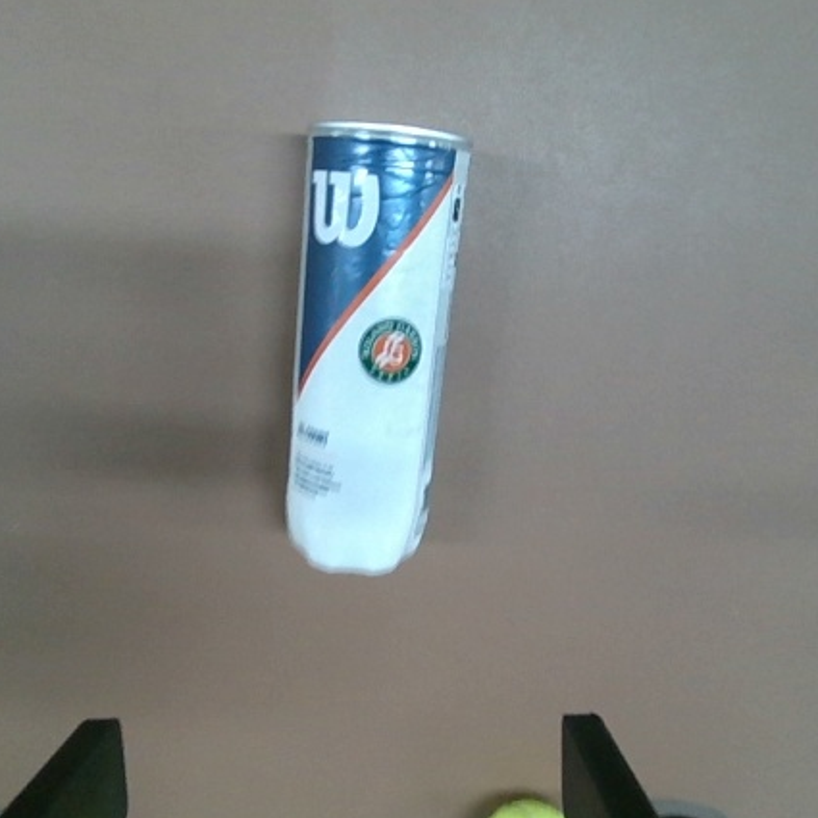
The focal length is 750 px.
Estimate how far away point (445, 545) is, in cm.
44.5
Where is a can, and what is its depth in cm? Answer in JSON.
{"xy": [385, 183], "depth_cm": 31.5}
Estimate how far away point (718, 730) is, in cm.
49.5
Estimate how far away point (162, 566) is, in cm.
44.5
